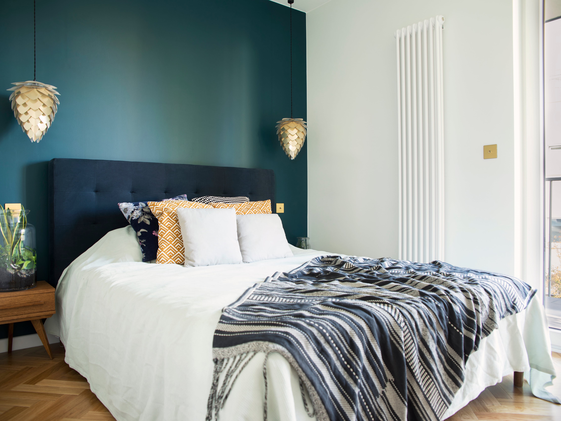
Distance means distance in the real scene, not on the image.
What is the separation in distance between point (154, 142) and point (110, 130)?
0.34 m

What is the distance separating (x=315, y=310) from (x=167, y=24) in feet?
9.26

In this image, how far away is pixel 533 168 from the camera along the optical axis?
268 centimetres

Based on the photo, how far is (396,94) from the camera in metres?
3.27

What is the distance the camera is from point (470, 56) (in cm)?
281

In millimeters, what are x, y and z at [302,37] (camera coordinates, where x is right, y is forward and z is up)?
(228, 4085, 1810)

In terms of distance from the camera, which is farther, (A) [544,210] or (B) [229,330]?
(A) [544,210]

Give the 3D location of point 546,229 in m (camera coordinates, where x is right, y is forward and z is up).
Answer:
(1.81, 2.68, -0.13)

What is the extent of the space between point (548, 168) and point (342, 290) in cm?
200

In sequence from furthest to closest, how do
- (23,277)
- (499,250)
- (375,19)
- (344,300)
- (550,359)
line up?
1. (375,19)
2. (499,250)
3. (23,277)
4. (550,359)
5. (344,300)

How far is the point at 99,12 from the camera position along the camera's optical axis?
2821mm

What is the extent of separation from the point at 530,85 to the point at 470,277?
1.64m

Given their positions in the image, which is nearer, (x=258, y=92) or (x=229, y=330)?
(x=229, y=330)

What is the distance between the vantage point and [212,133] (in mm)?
3403

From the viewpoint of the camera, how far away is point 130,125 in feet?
9.73

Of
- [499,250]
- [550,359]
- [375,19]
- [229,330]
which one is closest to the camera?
[229,330]

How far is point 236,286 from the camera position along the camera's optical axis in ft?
5.66

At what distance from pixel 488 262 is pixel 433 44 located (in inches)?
64.8

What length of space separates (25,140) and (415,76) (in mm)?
2813

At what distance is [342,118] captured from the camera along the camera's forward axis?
12.3 ft

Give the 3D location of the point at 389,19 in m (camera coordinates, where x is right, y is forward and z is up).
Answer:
(0.92, 3.31, 1.62)

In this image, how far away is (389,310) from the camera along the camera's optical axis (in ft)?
4.36

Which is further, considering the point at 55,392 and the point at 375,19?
the point at 375,19
